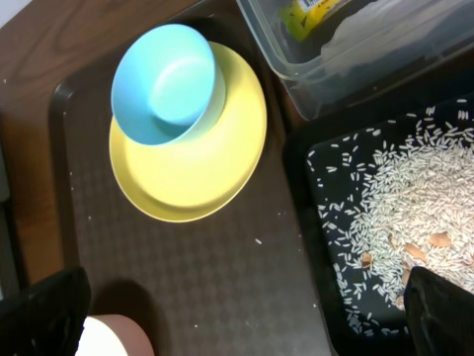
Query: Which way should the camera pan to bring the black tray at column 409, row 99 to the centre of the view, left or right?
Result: right
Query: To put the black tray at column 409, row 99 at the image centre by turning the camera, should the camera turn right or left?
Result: right
